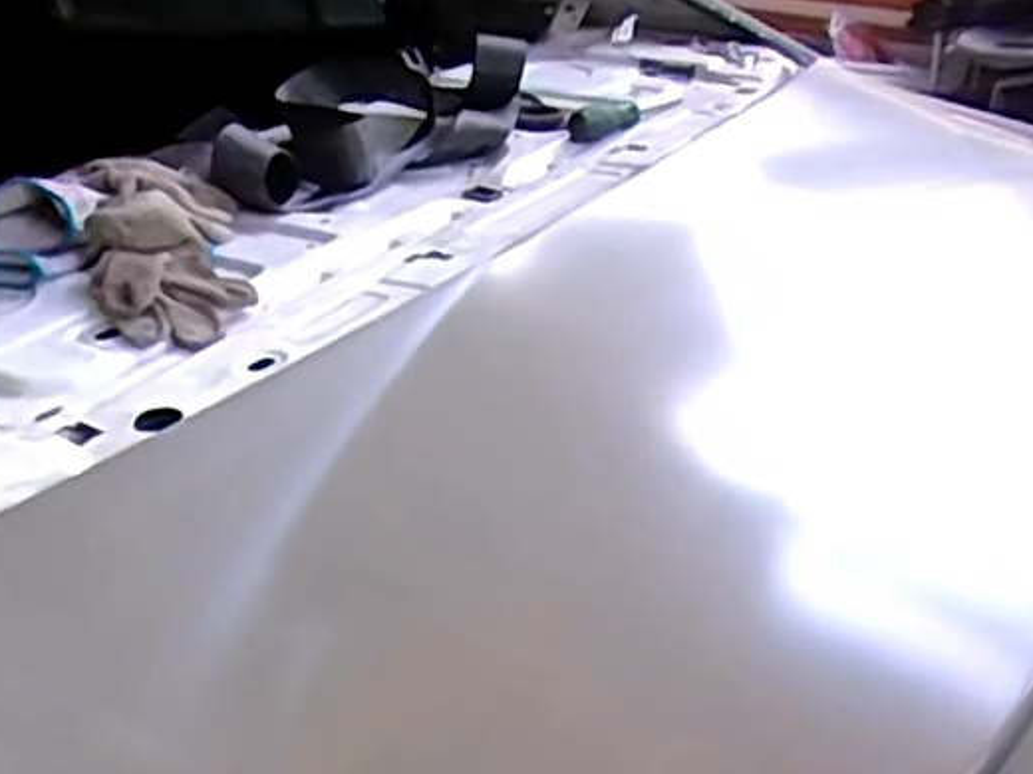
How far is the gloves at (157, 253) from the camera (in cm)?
75.3
